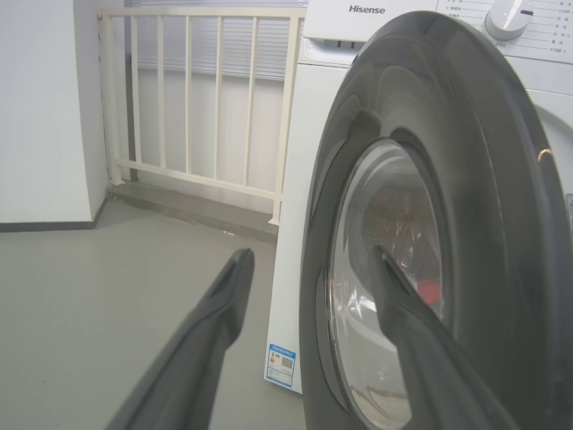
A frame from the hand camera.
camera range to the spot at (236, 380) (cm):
73.0
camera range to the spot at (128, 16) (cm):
149.7
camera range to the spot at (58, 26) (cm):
128.6
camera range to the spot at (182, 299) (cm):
102.3
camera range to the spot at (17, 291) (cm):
100.0
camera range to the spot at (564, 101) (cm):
35.8
